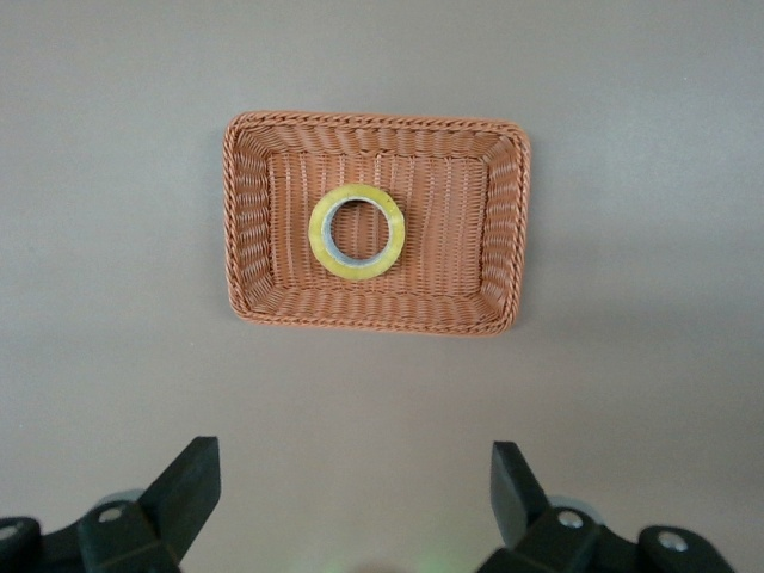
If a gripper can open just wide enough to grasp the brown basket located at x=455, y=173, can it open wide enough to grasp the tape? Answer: yes
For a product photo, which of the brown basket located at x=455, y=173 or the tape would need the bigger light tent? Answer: the brown basket
